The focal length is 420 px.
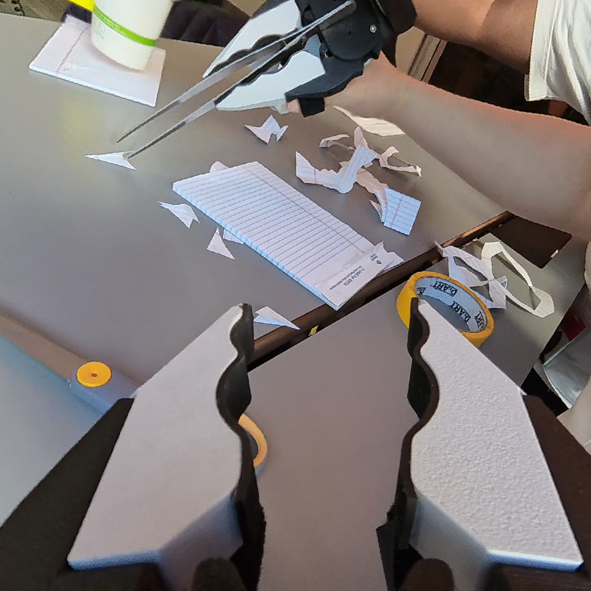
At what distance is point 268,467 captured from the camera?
0.243 m

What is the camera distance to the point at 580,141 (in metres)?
0.409

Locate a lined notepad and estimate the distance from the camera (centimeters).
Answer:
(283, 232), 43.5 centimeters

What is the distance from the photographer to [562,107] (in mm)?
3617

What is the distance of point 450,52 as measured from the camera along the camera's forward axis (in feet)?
15.058

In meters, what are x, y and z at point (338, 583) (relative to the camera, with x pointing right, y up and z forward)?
(0.023, -0.154, 0.204)

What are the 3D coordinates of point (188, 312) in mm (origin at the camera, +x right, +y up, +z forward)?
(-77, -16, 319)

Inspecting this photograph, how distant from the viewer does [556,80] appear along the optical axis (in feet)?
1.794

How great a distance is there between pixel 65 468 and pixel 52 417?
180 millimetres

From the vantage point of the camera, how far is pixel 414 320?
0.120m

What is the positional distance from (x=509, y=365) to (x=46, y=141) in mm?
489

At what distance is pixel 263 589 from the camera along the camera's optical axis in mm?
194

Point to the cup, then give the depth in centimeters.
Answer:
(129, 0), 49.7 centimeters

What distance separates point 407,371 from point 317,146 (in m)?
0.422

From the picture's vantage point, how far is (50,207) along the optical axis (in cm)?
35.8
